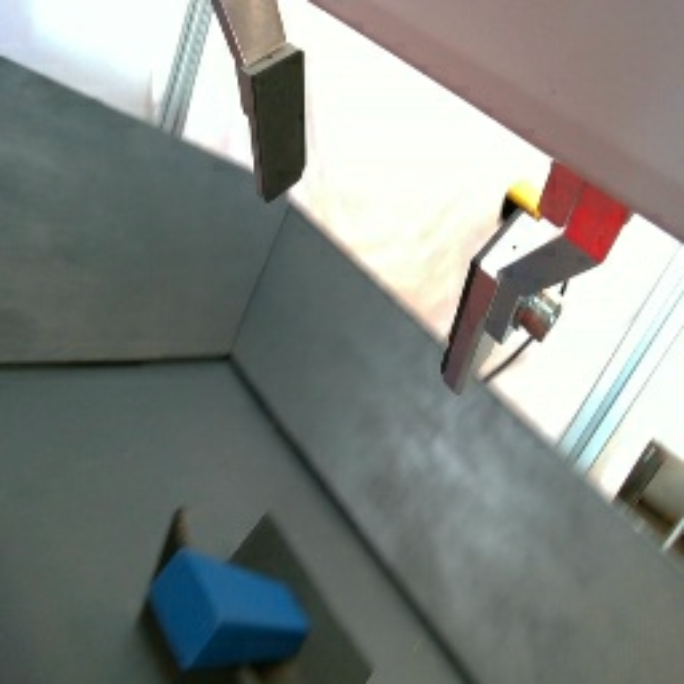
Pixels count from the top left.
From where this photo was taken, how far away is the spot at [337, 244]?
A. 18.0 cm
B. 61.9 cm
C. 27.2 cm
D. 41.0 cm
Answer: B
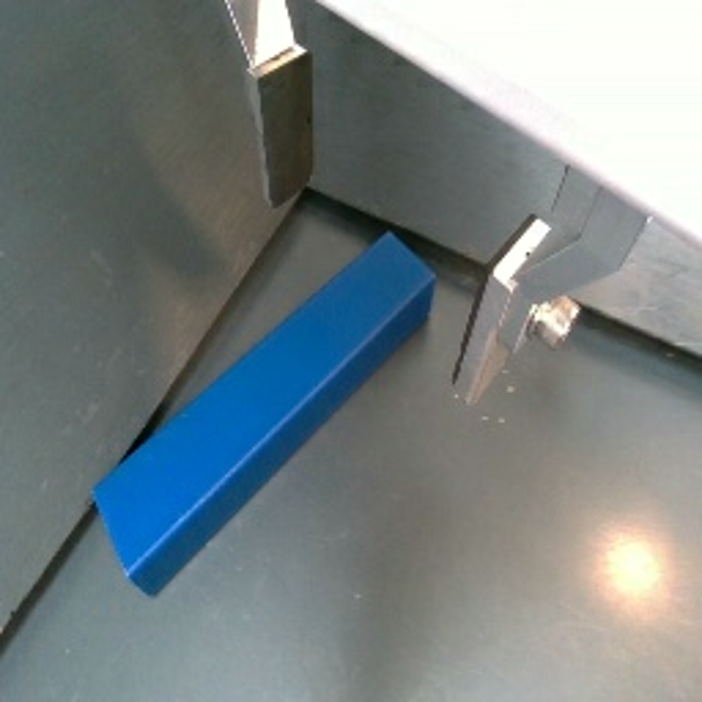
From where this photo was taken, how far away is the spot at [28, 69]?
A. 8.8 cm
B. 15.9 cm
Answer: B
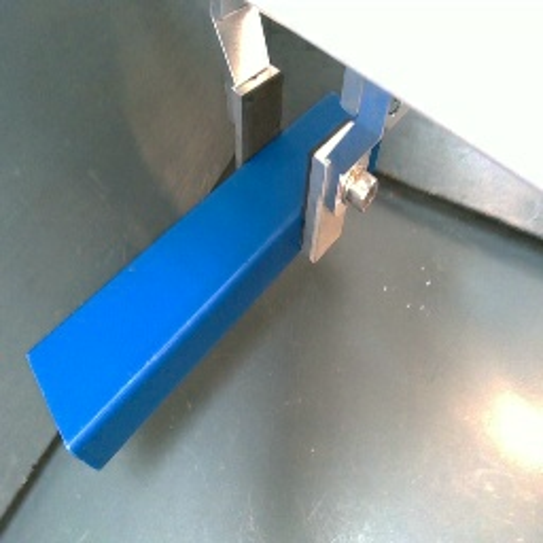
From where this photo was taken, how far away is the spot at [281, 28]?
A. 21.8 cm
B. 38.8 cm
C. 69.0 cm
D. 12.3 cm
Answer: A
